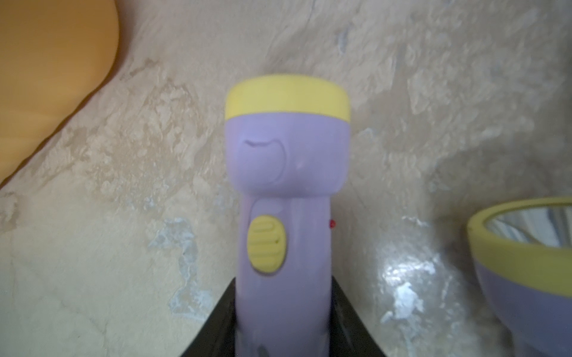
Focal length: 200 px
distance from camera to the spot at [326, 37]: 98 millimetres
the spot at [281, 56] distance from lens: 103 millimetres
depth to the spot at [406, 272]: 93 millimetres
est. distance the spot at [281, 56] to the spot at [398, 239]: 101 millimetres
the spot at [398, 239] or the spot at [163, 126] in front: the spot at [398, 239]
